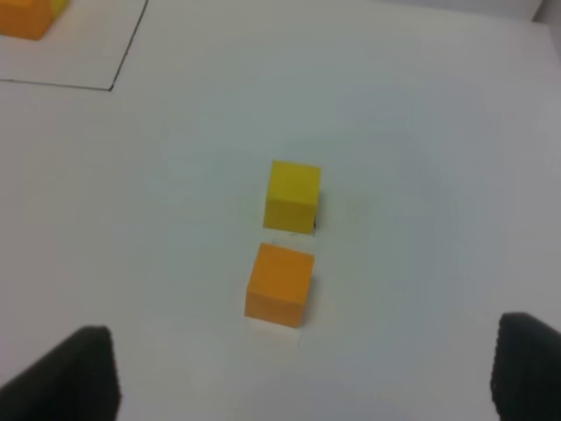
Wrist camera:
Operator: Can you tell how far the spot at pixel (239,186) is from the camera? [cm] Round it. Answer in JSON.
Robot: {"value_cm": 46}
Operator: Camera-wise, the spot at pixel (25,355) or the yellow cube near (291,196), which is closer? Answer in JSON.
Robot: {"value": "spot at pixel (25,355)"}
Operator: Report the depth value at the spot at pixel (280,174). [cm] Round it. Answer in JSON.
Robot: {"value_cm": 42}
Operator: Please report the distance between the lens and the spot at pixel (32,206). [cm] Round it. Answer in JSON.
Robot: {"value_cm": 43}
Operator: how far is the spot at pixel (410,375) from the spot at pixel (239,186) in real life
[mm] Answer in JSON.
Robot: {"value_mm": 206}
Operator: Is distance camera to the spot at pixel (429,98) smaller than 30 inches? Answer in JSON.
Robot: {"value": true}
